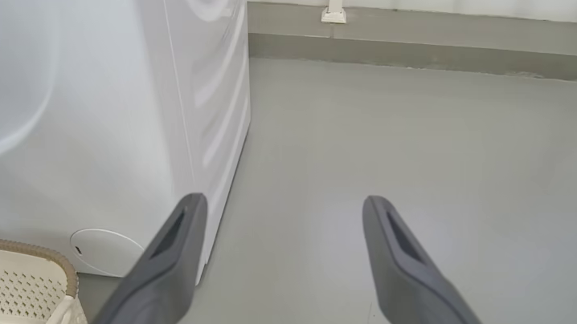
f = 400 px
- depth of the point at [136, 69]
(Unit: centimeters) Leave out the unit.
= 30.6
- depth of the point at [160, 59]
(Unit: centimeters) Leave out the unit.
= 32.0
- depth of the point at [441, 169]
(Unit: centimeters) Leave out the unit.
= 70.1
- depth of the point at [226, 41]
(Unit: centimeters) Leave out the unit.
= 51.8
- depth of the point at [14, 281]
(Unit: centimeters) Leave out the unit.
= 44.9
